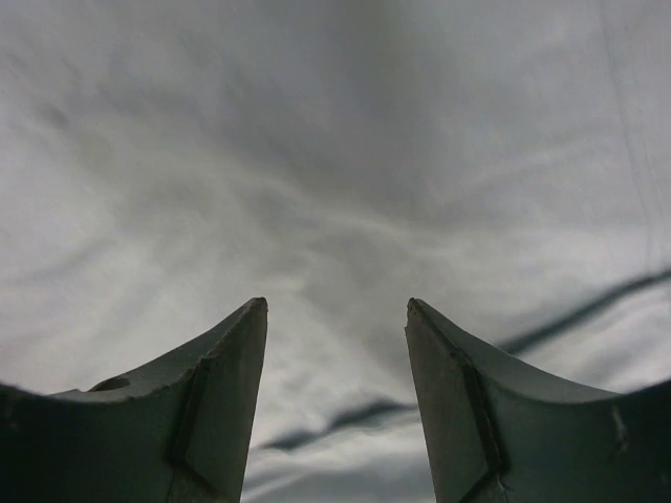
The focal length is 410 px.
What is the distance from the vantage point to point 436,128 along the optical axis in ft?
0.507

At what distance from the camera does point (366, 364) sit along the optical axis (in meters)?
0.209

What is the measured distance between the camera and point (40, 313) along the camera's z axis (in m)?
0.188

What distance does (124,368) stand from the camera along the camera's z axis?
0.205 metres

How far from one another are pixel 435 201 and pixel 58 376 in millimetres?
204

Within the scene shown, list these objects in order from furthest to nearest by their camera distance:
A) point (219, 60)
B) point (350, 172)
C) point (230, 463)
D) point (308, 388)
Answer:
point (308, 388) > point (350, 172) > point (219, 60) > point (230, 463)

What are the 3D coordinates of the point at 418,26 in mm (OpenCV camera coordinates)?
(27, -78, 138)

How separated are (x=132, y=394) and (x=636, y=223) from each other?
200 mm

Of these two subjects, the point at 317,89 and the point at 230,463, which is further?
the point at 317,89

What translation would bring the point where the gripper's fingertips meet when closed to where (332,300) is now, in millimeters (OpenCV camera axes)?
(-1, 1, 40)

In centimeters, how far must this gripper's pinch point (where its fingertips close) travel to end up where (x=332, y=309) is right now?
4.3

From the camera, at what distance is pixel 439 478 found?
4.09 inches

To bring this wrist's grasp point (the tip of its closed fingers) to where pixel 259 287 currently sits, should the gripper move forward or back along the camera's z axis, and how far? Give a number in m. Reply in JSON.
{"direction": "forward", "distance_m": 0.036}

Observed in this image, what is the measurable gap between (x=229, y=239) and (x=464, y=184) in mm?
100

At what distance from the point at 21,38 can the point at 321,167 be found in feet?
0.358

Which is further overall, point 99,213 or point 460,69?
point 99,213

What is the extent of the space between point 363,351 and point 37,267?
152 millimetres

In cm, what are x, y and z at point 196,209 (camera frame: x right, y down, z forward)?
(-5.8, -1.9, 16.7)

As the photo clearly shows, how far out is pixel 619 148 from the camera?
0.160 m

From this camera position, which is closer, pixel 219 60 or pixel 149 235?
pixel 219 60

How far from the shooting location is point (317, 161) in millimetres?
159

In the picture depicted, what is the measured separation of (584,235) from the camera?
17.8cm

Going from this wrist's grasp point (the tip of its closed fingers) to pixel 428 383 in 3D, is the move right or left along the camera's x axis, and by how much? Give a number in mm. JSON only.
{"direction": "right", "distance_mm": 27}

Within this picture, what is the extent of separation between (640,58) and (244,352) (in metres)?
0.168

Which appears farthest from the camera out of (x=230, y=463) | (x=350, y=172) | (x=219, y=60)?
(x=350, y=172)

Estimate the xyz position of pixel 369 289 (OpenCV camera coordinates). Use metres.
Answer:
(0.014, 0.015, 0.188)

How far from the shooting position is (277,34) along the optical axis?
0.138m
